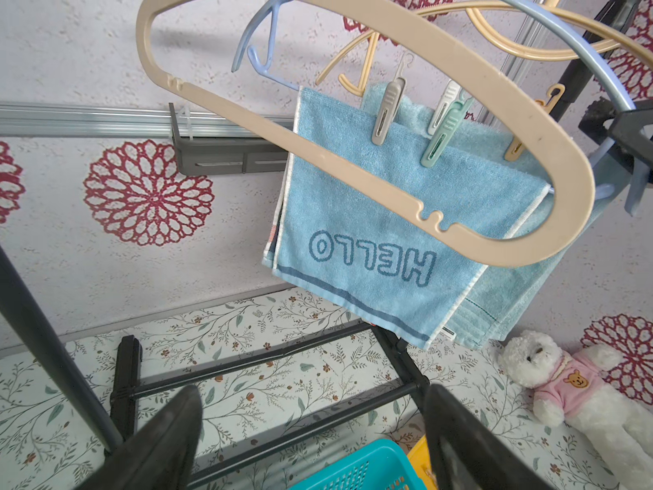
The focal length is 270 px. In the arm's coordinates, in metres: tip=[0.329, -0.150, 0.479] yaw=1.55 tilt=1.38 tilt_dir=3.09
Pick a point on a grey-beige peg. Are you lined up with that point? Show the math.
Grey-beige peg: pixel (387, 112)
Spot straight below the gripper: below the picture
Gap right in the picture ~ 0.069 m
Gap up in the picture ~ 0.259 m
Picture right, in the arm's axes = (cos(yaw), sin(yaw)) = (cos(1.55), sin(1.55)) = (0.021, 1.000)
Picture up, in the arm's axes = (-sin(yaw), cos(yaw)) = (-1.000, 0.021)
Move = gap right * picture right + gap up * picture up = 0.069 * (0.021, 1.000) + 0.259 * (-1.000, 0.021) = (-0.258, 0.074) m
Goal = tip + move = (0.329, -0.150) + (-0.258, 0.074) = (0.071, -0.076) m
Length of the move = sqrt((-0.258)**2 + 0.074**2) = 0.268 m
Lined up (within 0.02 m)? 0.268 >= 0.02, so no
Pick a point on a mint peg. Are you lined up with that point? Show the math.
Mint peg: pixel (446, 136)
Spot straight below the gripper: below the picture
Gap right in the picture ~ 0.124 m
Gap up in the picture ~ 0.229 m
Picture right, in the arm's axes = (cos(yaw), sin(yaw)) = (cos(1.55), sin(1.55)) = (0.021, 1.000)
Picture up, in the arm's axes = (-sin(yaw), cos(yaw)) = (-1.000, 0.021)
Move = gap right * picture right + gap up * picture up = 0.124 * (0.021, 1.000) + 0.229 * (-1.000, 0.021) = (-0.226, 0.129) m
Goal = tip + move = (0.329, -0.150) + (-0.226, 0.129) = (0.103, -0.021) m
Length of the move = sqrt((-0.226)**2 + 0.129**2) = 0.260 m
Lined up (within 0.02 m)? 0.260 >= 0.02, so no
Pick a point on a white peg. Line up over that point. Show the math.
White peg: pixel (446, 101)
Spot straight below the gripper: below the picture
Gap right in the picture ~ 0.121 m
Gap up in the picture ~ 0.251 m
Picture right, in the arm's axes = (cos(yaw), sin(yaw)) = (cos(1.55), sin(1.55)) = (0.021, 1.000)
Picture up, in the arm's axes = (-sin(yaw), cos(yaw)) = (-1.000, 0.021)
Move = gap right * picture right + gap up * picture up = 0.121 * (0.021, 1.000) + 0.251 * (-1.000, 0.021) = (-0.248, 0.126) m
Goal = tip + move = (0.329, -0.150) + (-0.248, 0.126) = (0.081, -0.024) m
Length of the move = sqrt((-0.248)**2 + 0.126**2) = 0.278 m
Lined up already (within 0.02 m)? 0.278 >= 0.02, so no
